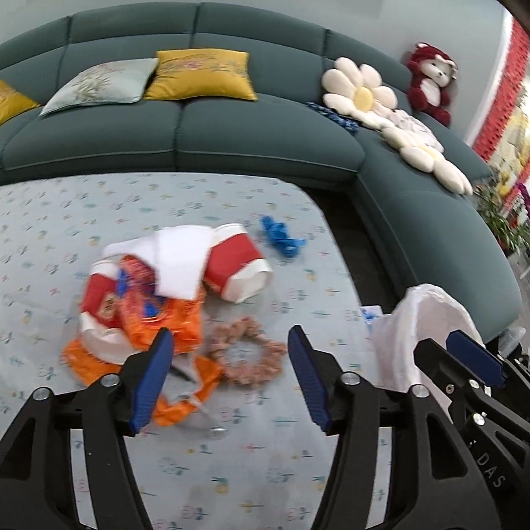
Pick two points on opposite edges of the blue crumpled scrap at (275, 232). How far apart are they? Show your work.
True span ≈ 7.1 cm
Opposite edges: (260, 219), (299, 253)
Span in the image = √((299 − 260)² + (253 − 219)²) = 52 px
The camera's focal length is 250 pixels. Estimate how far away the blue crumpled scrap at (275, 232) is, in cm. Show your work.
Depth = focal length × true span / span in the image = 250 × 7.1 / 52 = 34.1 cm
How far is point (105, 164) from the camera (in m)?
0.711
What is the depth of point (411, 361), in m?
0.217
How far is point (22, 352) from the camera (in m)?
0.196
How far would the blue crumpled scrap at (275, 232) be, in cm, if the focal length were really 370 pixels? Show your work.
Depth = focal length × true span / span in the image = 370 × 7.1 / 52 = 50.5 cm
